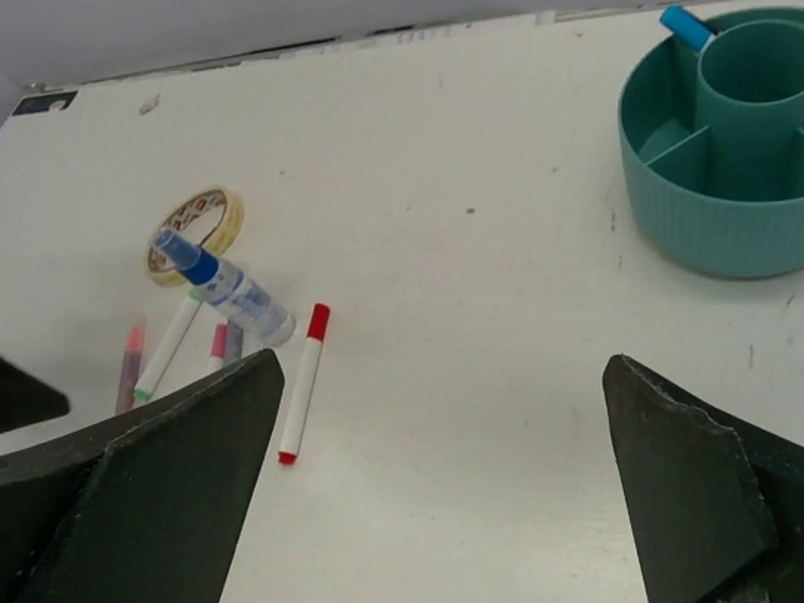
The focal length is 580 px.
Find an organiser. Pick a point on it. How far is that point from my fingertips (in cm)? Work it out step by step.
Where the fingertips would meet: pixel (441, 368), depth ≈ 14.9 cm
Organiser: pixel (710, 173), depth ≈ 34.1 cm
Ahead = object depth - fingertip depth = 34.1 - 14.9 = 19.2 cm
Right of the fingertips ≈ 15.1 cm
Down from the fingertips ≈ -9.4 cm
Total distance = √(ahead² + right² + down²) = √(19.2² + 15.1² + (-9.4)²) = 26.2 cm
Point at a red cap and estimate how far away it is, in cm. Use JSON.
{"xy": [319, 318], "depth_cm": 44.7}
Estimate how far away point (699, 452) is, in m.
0.093
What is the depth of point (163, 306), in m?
0.514
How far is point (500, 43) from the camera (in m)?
0.552
